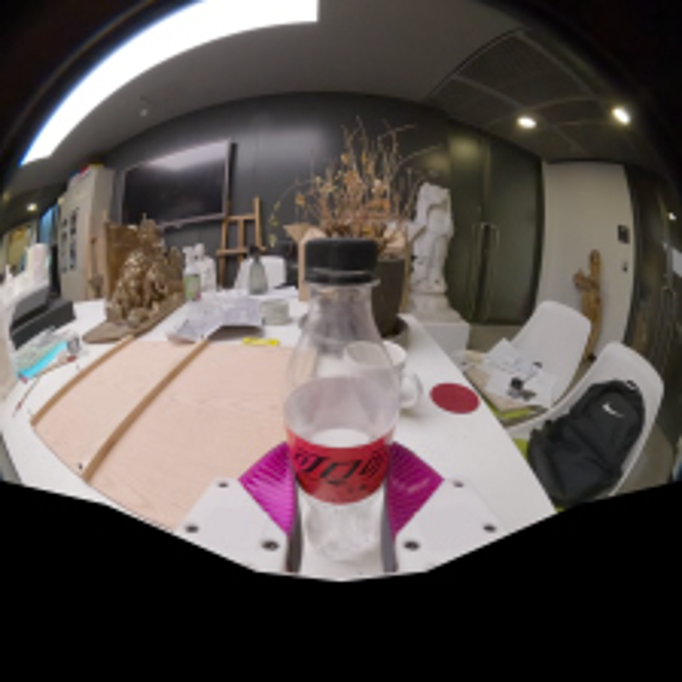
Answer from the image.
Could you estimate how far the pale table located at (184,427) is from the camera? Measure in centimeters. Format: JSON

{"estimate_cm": 31.6}

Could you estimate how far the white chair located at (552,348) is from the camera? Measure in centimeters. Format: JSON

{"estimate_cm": 95.0}

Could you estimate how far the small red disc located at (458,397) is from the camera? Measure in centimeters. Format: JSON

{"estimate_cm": 42.3}

